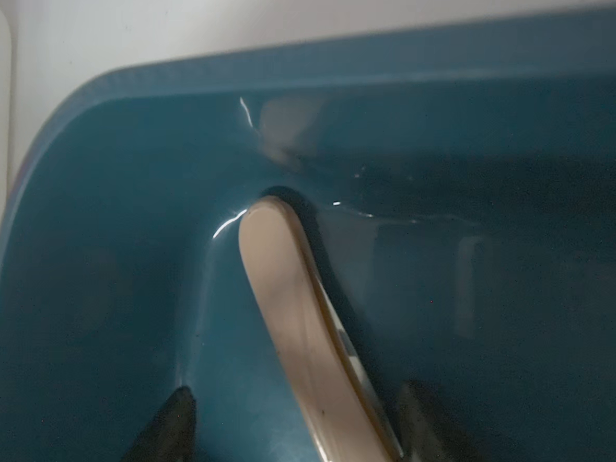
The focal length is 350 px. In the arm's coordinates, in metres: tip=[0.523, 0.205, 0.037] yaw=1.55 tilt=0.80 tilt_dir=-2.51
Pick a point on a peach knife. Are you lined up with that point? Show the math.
Peach knife: at (291, 312)
Where the gripper would land if lowered vertically: (290, 397)
Gap right in the image ~ 0.002 m
Gap up in the image ~ 0.022 m
Image right, in the arm's axes = (cos(yaw), sin(yaw)) = (cos(1.55), sin(1.55)) = (0.021, 1.000)
Image up, in the arm's axes = (-sin(yaw), cos(yaw)) = (-1.000, 0.021)
Move = gap right * image right + gap up * image up = 0.002 * (0.021, 1.000) + 0.022 * (-1.000, 0.021) = (-0.022, 0.002) m
Target = tip + move = (0.523, 0.205) + (-0.022, 0.002) = (0.501, 0.207) m
Length of the move = sqrt((-0.022)**2 + 0.002**2) = 0.022 m
Lined up (within 0.02 m)? 0.022 >= 0.02, so no
